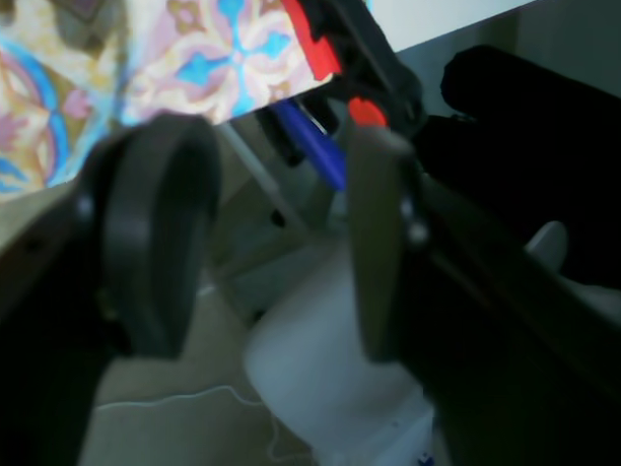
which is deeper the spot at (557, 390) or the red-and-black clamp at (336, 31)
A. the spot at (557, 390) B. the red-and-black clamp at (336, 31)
B
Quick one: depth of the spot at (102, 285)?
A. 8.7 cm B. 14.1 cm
A
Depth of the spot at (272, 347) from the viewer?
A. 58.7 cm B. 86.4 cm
B
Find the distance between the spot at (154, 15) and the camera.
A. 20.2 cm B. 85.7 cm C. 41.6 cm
A
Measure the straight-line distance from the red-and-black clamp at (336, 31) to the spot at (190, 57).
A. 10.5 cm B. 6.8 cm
B
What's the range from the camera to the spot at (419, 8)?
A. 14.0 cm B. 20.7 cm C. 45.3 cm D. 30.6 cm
D
